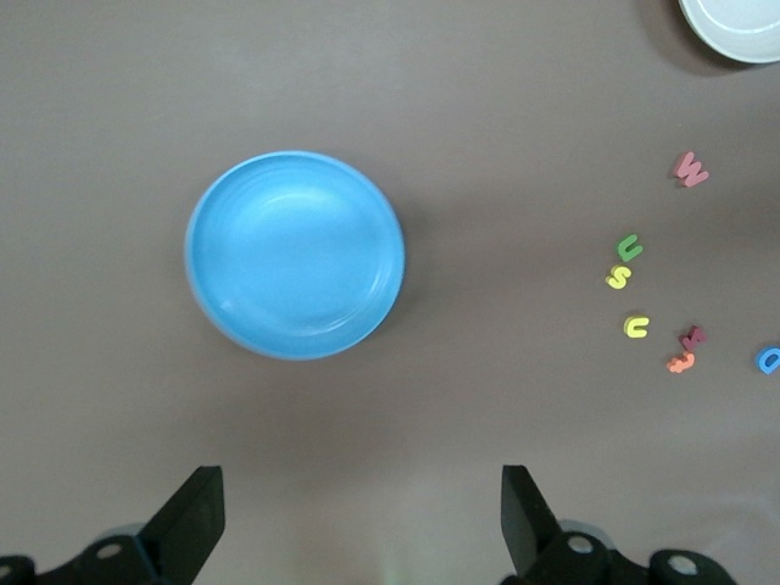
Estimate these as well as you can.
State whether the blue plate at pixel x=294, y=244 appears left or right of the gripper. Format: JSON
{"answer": "left"}
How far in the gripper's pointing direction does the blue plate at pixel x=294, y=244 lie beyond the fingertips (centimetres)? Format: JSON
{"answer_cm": 29.5}
